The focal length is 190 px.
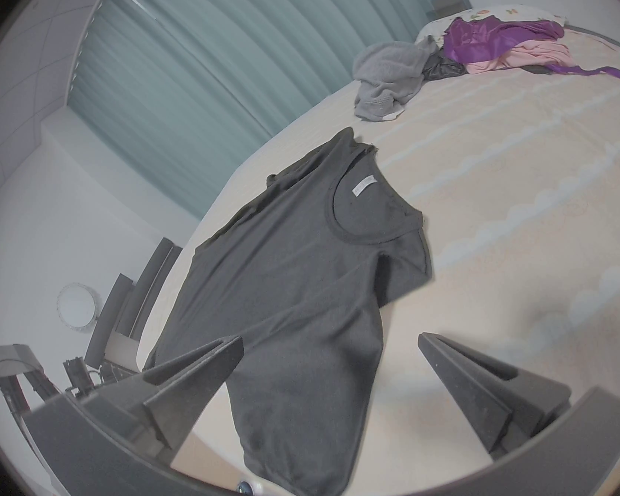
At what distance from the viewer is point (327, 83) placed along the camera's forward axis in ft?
3.60

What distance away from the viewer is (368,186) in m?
0.21

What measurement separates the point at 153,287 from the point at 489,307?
97.40 inches

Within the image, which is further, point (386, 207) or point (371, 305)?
point (386, 207)

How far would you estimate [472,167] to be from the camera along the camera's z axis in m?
0.13

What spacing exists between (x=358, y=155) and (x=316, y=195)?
8.6 cm

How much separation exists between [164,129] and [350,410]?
230.8cm

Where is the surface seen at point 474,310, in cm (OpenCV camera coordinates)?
(9.8, 3.9, 8.8)

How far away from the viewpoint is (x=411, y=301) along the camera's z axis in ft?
0.39

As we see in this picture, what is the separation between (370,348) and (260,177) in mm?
638

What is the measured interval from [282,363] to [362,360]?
0.07 metres

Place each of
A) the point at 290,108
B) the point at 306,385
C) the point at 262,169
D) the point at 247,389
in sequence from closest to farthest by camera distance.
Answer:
the point at 306,385 < the point at 247,389 < the point at 262,169 < the point at 290,108

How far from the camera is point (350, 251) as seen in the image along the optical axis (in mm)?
175

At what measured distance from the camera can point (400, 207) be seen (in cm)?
16.5

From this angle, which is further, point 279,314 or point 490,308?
point 279,314

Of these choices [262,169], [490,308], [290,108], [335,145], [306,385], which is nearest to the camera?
[490,308]

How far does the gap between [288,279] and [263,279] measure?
0.04 m

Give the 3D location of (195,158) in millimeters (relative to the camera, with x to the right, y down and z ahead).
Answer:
(-1171, -883, 1675)

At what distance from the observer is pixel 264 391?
13.8 centimetres

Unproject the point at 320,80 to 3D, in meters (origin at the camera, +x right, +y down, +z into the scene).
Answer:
(0.051, -1.192, 1.088)

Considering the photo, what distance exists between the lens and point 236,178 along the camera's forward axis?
3.347 ft

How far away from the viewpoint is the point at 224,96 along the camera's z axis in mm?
1210

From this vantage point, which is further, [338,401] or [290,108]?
[290,108]
